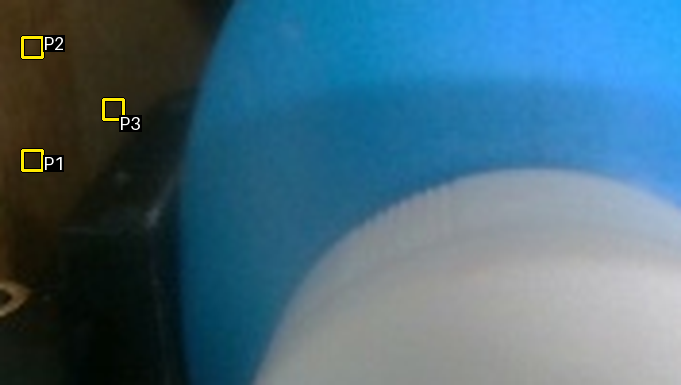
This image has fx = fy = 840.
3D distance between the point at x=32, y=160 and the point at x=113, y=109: 0.018 m
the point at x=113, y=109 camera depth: 0.088 m
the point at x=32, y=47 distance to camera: 0.082 m
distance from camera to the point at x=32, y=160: 0.072 m
